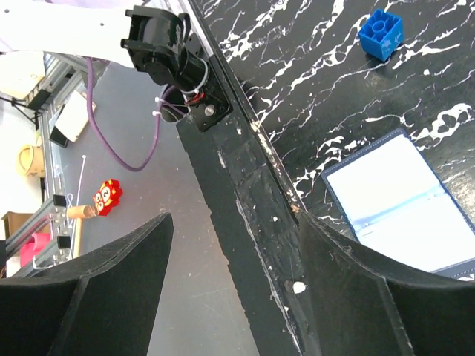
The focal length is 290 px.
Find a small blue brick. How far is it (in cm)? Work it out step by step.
Location: (381, 33)
Edge pixels: (367, 22), (397, 46)
Apparent size = sqrt((397 - 367)**2 + (46 - 22)**2) = 38 px
Actual size ~ 4.5 cm
Depth = focal length * actual size / apparent size = 290 * 4.5 / 38 = 34.3 cm
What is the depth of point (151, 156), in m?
0.556
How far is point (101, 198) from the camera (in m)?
0.590
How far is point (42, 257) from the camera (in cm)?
66.9
